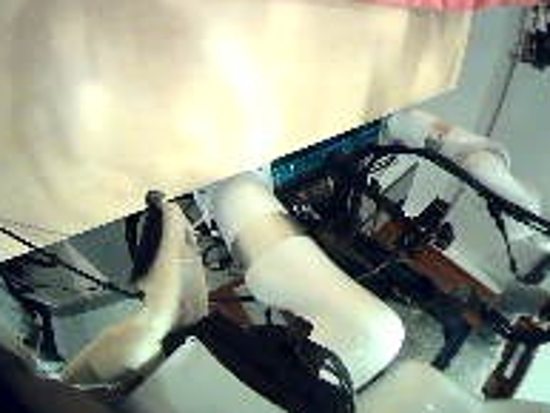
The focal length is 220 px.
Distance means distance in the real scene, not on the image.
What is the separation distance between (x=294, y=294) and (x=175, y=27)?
275 mm

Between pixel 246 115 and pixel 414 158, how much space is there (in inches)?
53.87

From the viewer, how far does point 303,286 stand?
0.213 metres

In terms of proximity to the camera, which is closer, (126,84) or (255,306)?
(126,84)

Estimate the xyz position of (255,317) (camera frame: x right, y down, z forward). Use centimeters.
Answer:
(-12.8, 65.1, 125.3)

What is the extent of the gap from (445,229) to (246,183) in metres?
0.318

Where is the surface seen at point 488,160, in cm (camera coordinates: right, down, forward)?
(39.7, -5.2, 28.0)

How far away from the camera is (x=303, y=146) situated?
33.2 centimetres

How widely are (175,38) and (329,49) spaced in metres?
0.197

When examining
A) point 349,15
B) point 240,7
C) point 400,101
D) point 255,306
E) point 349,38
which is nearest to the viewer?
point 240,7

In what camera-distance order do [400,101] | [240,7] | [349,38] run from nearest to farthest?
[240,7] < [349,38] < [400,101]

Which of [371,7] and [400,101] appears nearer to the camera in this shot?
[371,7]

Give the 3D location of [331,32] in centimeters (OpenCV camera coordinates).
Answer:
(7.0, -22.2, 21.2)

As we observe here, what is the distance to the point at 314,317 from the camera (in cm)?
19.7

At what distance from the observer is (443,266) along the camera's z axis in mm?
1295

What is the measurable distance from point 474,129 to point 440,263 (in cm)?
97.0

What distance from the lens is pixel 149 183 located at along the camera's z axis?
0.247 m

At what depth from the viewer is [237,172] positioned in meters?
0.305

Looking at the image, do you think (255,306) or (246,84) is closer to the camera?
(246,84)

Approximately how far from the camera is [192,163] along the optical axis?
0.259 metres

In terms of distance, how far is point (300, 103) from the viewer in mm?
273

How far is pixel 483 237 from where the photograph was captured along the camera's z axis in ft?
3.603

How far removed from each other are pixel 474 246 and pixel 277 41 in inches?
70.66
